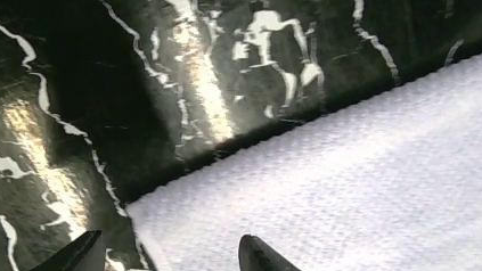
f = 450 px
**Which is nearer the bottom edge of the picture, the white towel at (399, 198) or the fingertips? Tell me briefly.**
The fingertips are nearer the bottom of the picture than the white towel at (399, 198).

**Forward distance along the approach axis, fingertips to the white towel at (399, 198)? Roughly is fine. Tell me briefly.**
6 centimetres.

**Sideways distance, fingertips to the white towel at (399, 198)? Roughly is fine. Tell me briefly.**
Roughly 11 centimetres to the right.

